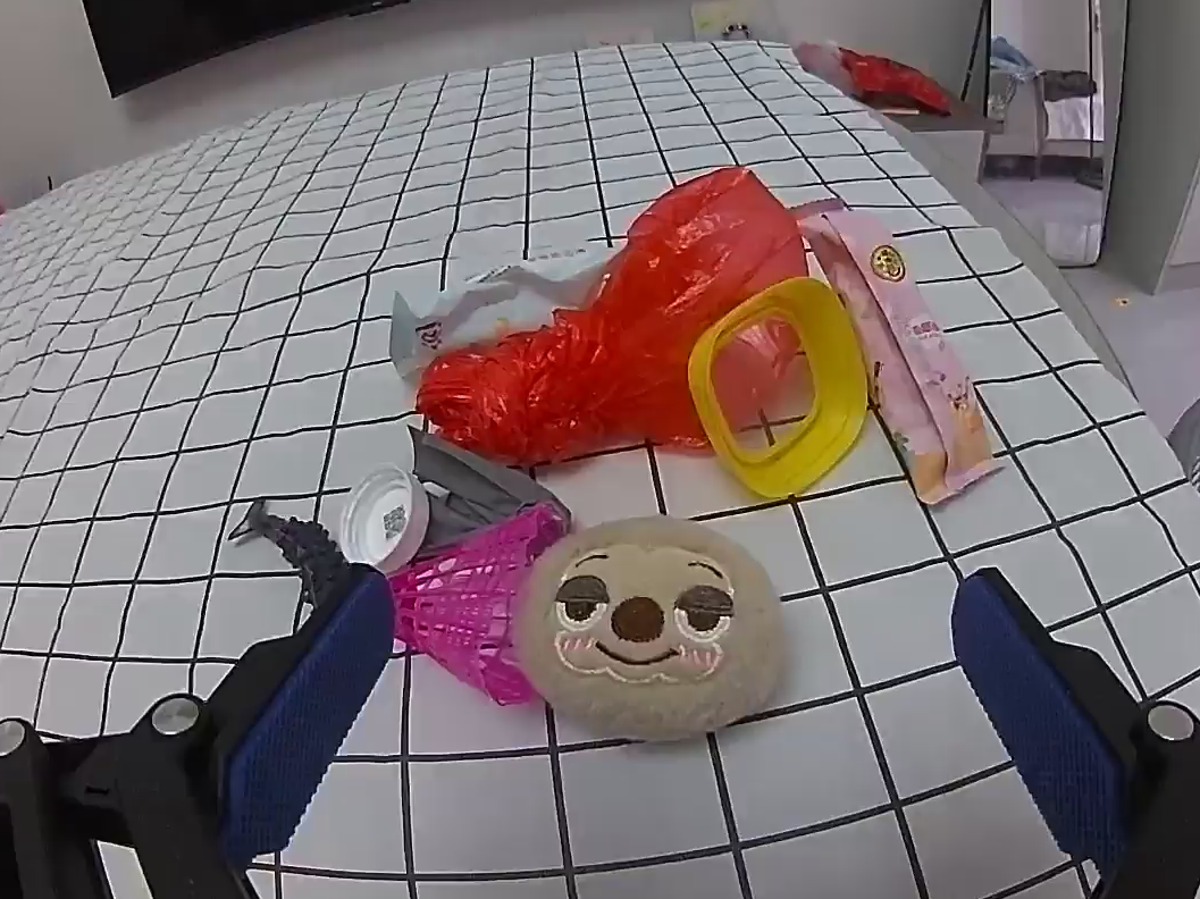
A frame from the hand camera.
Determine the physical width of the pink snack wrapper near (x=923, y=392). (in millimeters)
That'd be about 31 millimeters.
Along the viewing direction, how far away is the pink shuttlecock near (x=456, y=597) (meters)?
About 0.187 meters from the camera.
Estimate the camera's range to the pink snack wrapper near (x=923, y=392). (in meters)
About 0.244 meters.
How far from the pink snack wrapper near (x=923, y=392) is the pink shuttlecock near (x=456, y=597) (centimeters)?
Somewhere around 17.4 centimeters.
